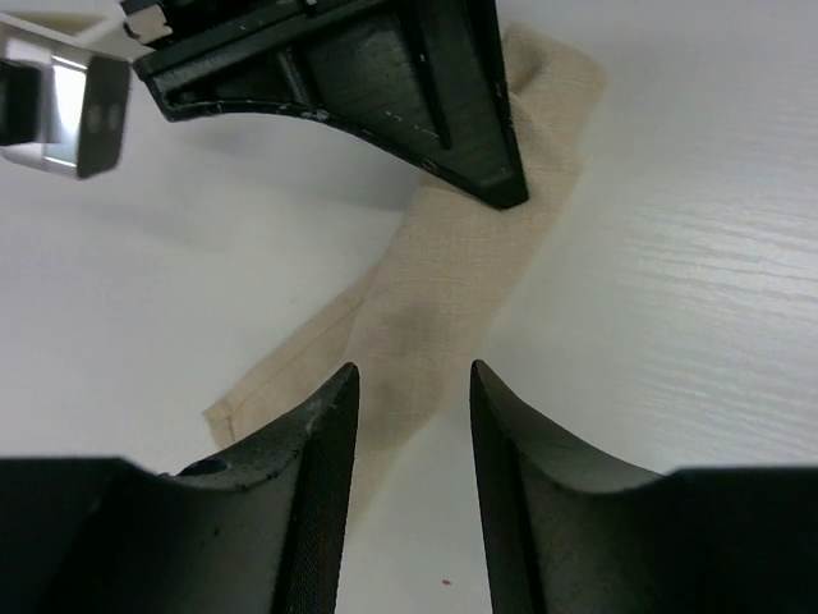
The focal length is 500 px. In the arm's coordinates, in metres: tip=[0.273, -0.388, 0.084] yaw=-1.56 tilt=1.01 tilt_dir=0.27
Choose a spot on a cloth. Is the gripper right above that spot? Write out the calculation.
Cloth: at (413, 322)
Going straight down, the gripper lands at: (476, 364)
Error right in the image ≈ -0.019 m
Error up in the image ≈ 0.017 m
Image right, in the arm's axes = (cos(yaw), sin(yaw)) = (cos(-1.56), sin(-1.56)) = (0.011, -1.000)
Image up, in the arm's axes = (-sin(yaw), cos(yaw)) = (1.000, 0.011)
Move = error right * image right + error up * image up = -0.019 * (0.011, -1.000) + 0.017 * (1.000, 0.011) = (0.017, 0.019) m
Goal = tip + move = (0.273, -0.388) + (0.017, 0.019) = (0.290, -0.369) m
Distance to move = sqrt(0.017^2 + 0.019^2) = 0.025 m
Lined up (within 0.02 m)? 0.025 >= 0.02, so no
